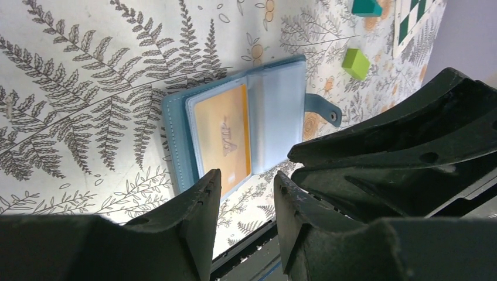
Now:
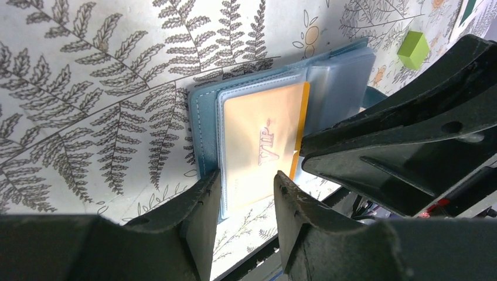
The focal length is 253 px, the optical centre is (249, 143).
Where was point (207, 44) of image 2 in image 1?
[172, 57]
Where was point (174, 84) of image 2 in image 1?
[150, 85]
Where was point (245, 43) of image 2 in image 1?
[202, 56]
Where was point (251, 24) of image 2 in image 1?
[205, 43]
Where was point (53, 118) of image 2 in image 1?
[66, 105]
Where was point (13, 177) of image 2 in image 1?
[37, 147]
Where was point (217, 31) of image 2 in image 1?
[180, 48]
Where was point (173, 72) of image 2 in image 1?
[149, 76]
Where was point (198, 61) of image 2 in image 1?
[167, 69]
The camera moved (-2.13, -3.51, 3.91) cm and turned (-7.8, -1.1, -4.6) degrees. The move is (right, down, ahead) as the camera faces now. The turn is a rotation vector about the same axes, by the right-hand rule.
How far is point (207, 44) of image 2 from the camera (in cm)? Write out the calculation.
Same point in image 1: (172, 57)
Lens distortion: small
With the camera's turn undone = (172, 57) rotated by (7.8, 1.1, 4.6) degrees = (182, 11)
Disparity in y = 11 - 44 = -33 px
Pixels from centre = 11 - 143 = -132 px
Depth = (focal length * move down - pixels from centre * move ahead) / disparity = (253 * (-3.51) - (-132) * 3.91) / (-33) = (-888.03 - (-516.12)) / (-33) = -371.91 / (-33) = 11.3 cm
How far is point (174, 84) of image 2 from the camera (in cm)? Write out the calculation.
Same point in image 1: (150, 85)
Lens distortion: small
With the camera's turn undone = (150, 85) rotated by (7.8, 1.1, 4.6) degrees = (158, 40)
Disparity in y = 40 - 84 = -44 px
Pixels from centre = 40 - 143 = -103 px
Depth = (focal length * move down - pixels from centre * move ahead) / disparity = (253 * (-3.51) - (-103) * 3.91) / (-44) = (-888.03 - (-402.73)) / (-44) = -485.3 / (-44) = 11.0 cm
